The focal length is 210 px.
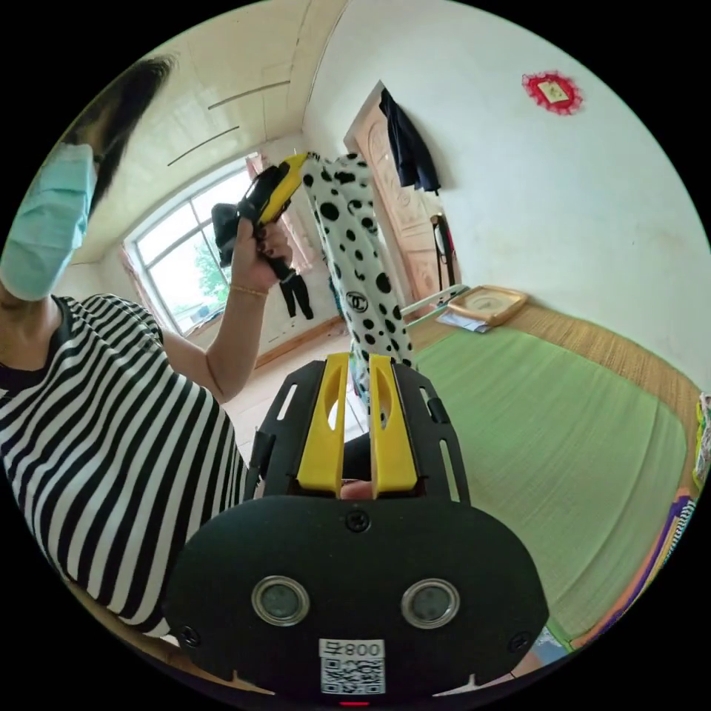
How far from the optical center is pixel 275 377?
2.766 meters

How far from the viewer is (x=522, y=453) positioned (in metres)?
0.395

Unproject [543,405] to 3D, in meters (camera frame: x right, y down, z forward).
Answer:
(0.549, 0.130, 0.464)

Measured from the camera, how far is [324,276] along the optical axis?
288.1cm

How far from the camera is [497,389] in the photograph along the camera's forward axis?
0.595 m

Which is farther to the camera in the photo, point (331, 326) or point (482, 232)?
point (331, 326)

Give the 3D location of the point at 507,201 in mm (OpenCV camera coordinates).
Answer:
(720, -771, 664)

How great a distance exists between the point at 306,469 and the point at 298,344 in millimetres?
3356

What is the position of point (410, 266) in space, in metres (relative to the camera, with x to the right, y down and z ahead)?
(0.537, -0.979, 1.989)

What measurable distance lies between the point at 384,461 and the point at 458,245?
4.904 ft

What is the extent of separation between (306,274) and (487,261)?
244.7 centimetres

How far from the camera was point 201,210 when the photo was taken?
2123mm

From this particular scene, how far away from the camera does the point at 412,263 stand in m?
1.906

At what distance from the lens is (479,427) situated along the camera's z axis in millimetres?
515

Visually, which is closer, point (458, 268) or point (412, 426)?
point (412, 426)

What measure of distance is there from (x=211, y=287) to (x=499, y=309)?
3651 mm

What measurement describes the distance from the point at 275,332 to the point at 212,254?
5.402ft

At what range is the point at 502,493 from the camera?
1.131 ft

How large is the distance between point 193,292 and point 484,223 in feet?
12.468

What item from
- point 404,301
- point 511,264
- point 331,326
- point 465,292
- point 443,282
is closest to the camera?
point 511,264

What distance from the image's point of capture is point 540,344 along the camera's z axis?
64.3cm

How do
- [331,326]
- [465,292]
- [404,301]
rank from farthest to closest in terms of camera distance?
1. [331,326]
2. [404,301]
3. [465,292]

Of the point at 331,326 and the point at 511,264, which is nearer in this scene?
the point at 511,264
